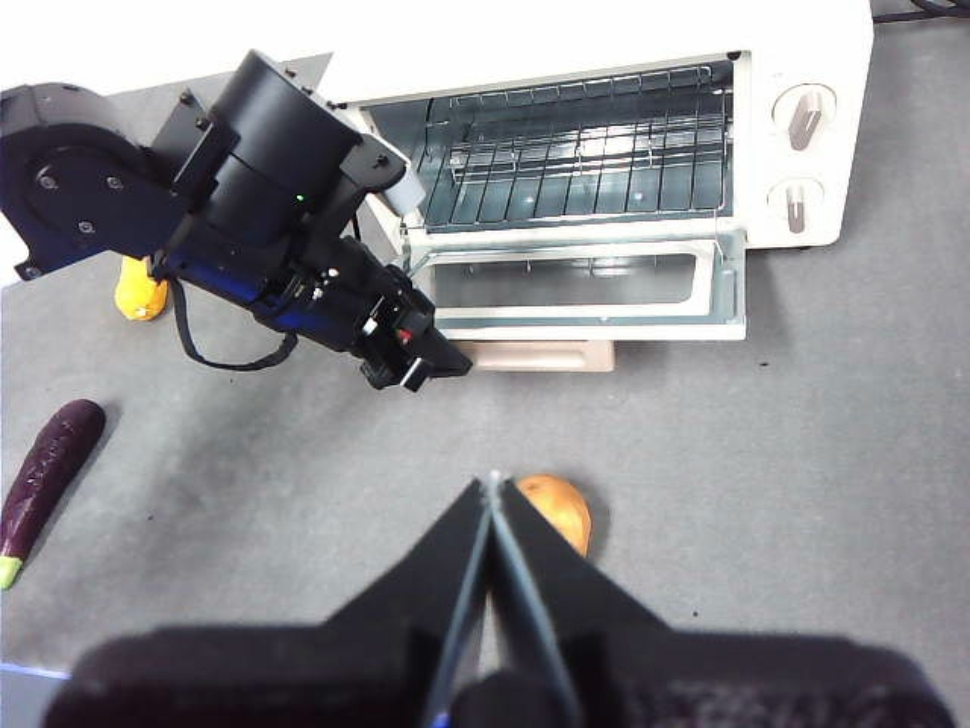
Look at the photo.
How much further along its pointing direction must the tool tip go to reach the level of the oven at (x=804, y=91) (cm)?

Roughly 32.6 cm.

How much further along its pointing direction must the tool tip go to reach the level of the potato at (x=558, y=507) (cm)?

Roughly 25.5 cm.

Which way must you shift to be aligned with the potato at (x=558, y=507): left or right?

Right.

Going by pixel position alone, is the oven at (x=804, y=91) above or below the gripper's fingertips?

Above.

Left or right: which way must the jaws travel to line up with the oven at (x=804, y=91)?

Right.

